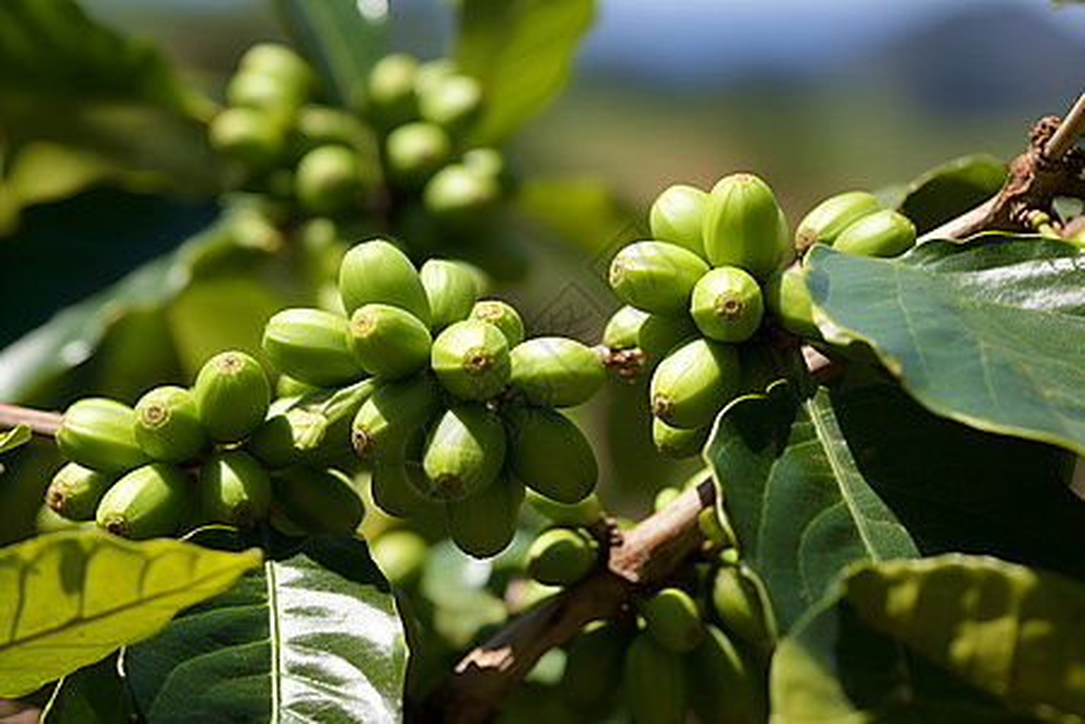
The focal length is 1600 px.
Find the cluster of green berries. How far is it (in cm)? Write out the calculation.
Location: (444, 392)
Edge pixels: (285, 310), (579, 500)
Apparent size = sqrt((579 - 285)^2 + (500 - 310)^2) = 350 px
Actual size ≈ 5.1 cm
Depth = focal length * actual size / apparent size = 1600 * 5.1 / 350 = 23.3 cm
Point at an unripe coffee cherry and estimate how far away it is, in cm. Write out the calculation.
Location: (746, 225)
Edge pixels: (729, 177), (763, 278)
Apparent size = sqrt((763 - 729)^2 + (278 - 177)^2) = 107 px
Actual size ≈ 1.5 cm
Depth = focal length * actual size / apparent size = 1600 * 1.5 / 107 = 22.4 cm
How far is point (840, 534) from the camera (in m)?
0.214
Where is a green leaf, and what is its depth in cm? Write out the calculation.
Location: (796, 498)
Edge pixels: (748, 396), (833, 577)
Apparent size = sqrt((833 - 748)^2 + (577 - 396)^2) = 200 px
Actual size ≈ 2.7 cm
Depth = focal length * actual size / apparent size = 1600 * 2.7 / 200 = 21.6 cm
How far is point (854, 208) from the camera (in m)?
0.247
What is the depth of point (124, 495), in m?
0.229
